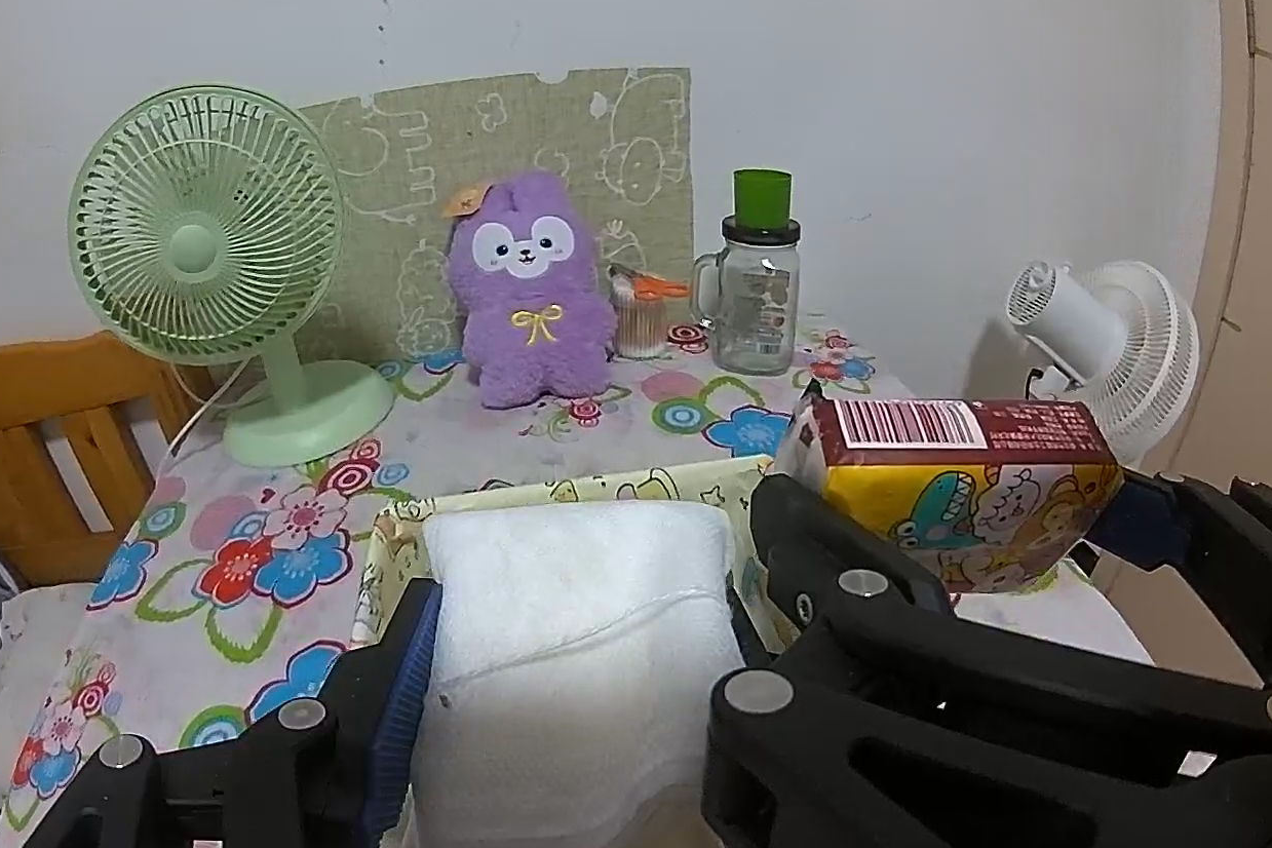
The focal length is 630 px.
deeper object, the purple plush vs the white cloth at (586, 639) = The purple plush
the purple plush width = 0.120 m
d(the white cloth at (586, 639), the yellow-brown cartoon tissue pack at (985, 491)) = 0.079 m
